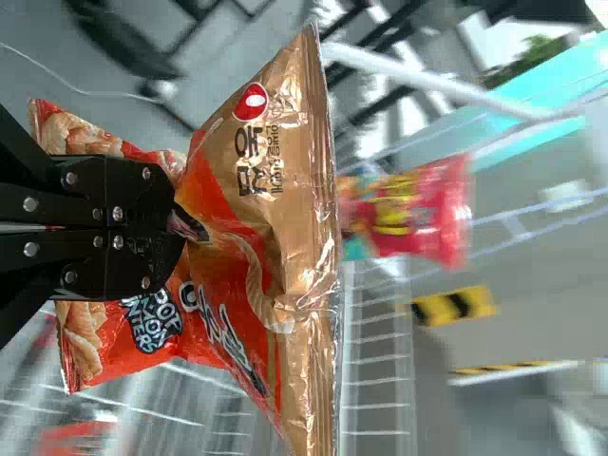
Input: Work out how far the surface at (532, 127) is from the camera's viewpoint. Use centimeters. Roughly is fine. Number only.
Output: 48
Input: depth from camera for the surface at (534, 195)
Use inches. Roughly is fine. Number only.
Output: 61
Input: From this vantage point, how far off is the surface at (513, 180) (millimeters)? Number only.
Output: 1649
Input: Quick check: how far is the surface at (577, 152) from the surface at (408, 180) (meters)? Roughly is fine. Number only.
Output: 1.43
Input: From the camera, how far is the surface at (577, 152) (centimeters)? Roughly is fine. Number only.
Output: 151
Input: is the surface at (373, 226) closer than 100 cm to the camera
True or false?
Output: true
